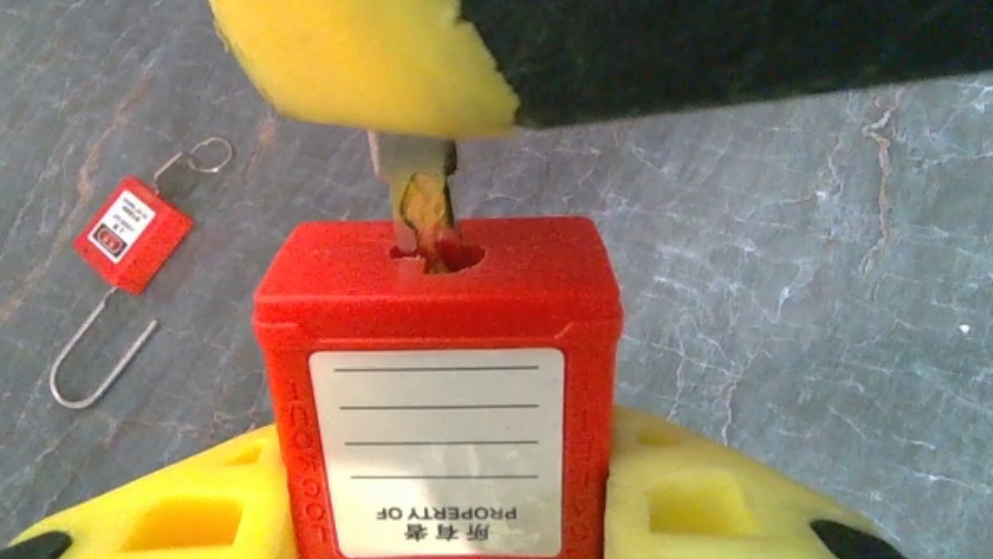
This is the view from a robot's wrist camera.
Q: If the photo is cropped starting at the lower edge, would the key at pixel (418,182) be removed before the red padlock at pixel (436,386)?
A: no
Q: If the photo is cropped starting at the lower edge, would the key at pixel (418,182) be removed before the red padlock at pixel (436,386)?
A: no
